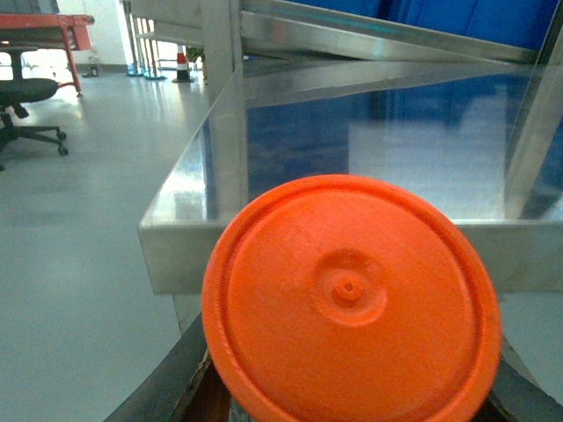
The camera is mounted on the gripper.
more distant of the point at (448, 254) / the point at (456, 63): The point at (456, 63).
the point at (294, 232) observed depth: 6.4 centimetres.
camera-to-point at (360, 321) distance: 6.2 centimetres.
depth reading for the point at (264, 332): 6.2 centimetres.
